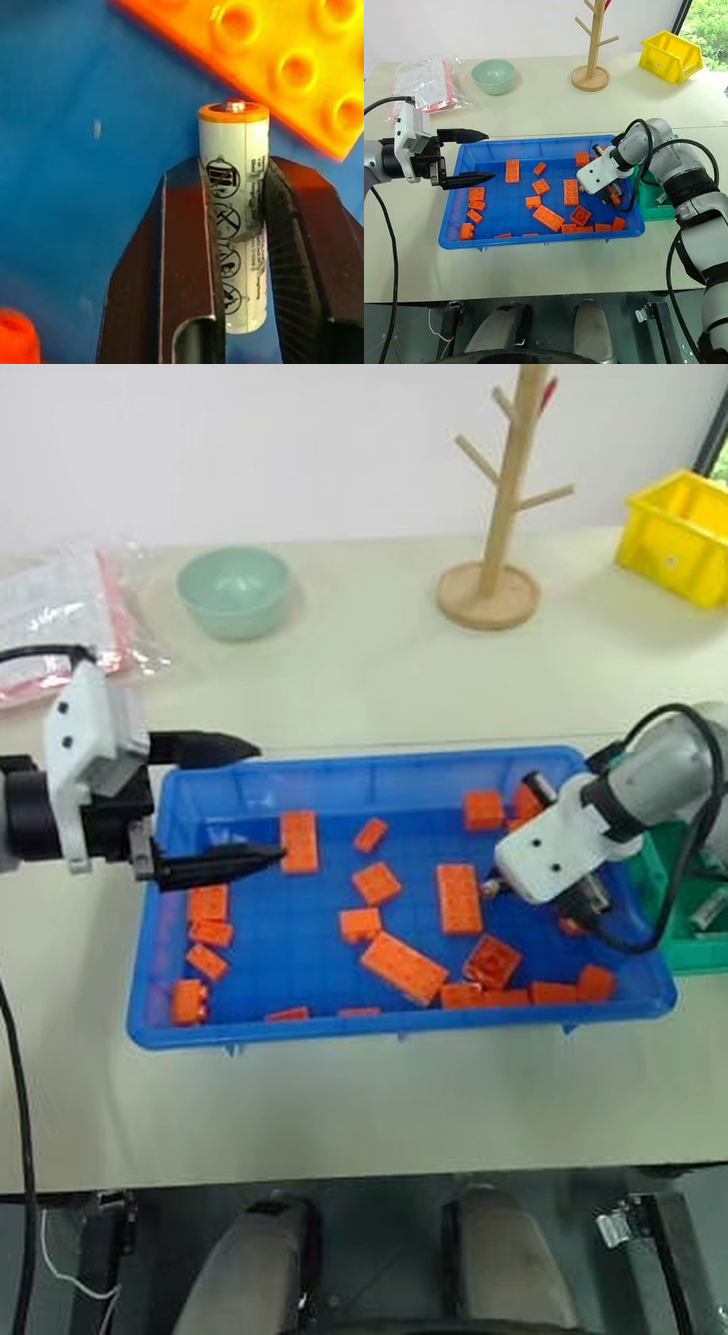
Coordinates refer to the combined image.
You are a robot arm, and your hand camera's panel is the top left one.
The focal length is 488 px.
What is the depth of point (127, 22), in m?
0.10
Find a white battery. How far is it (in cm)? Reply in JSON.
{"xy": [233, 155], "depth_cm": 9.1}
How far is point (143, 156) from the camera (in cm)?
10.3
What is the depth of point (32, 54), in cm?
9.4
